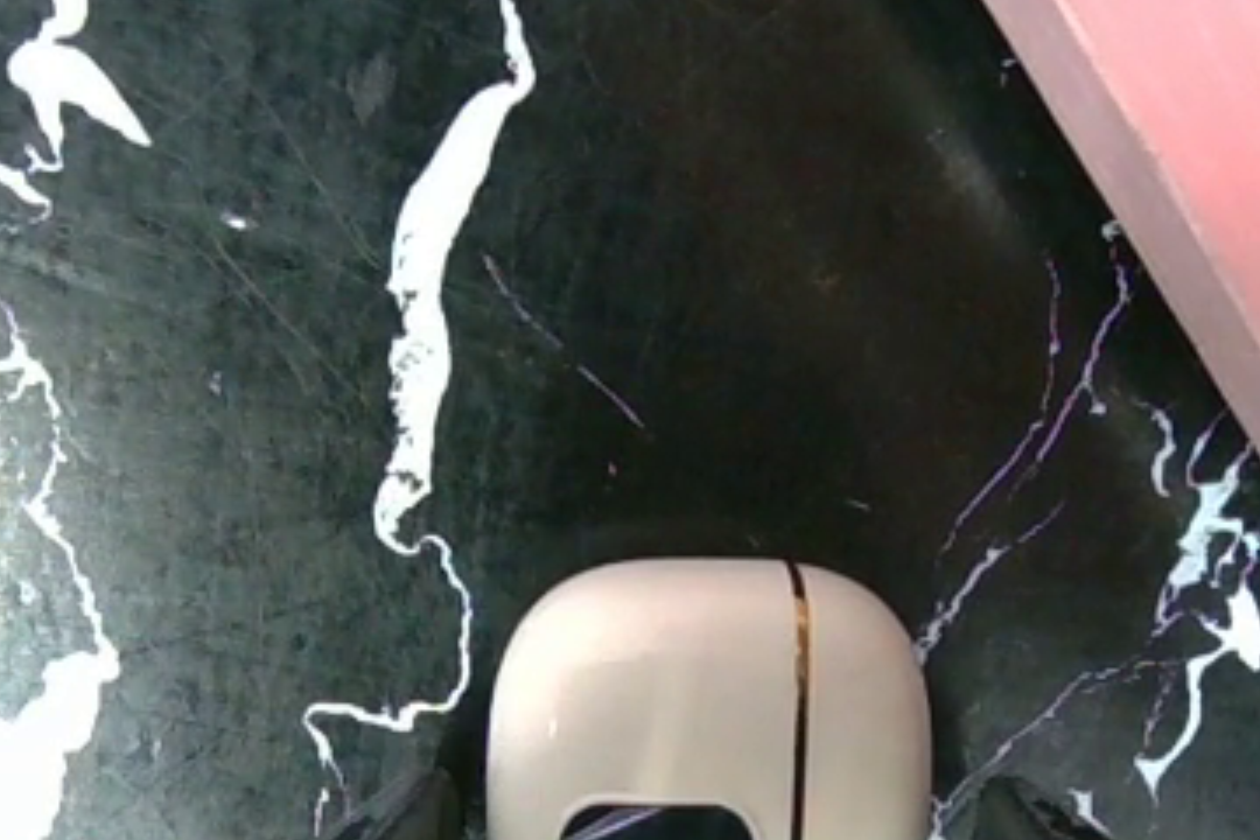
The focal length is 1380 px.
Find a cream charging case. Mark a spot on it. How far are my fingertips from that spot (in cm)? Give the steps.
Where the fingertips would meet: at (711, 799), depth ≈ 14.9 cm
Cream charging case: at (708, 726), depth ≈ 13.0 cm
Forward = object depth − fingertip depth = 13.0 − 14.9 = -1.9 cm
Right of the fingertips ≈ 0.0 cm
Down from the fingertips ≈ -0.9 cm
Total distance = √(forward² + right² + down²) = √((-1.9)² + 0.0² + (-0.9)²) = 2.1 cm
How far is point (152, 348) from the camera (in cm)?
13.7
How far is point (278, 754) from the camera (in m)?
0.149
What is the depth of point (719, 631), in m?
0.130
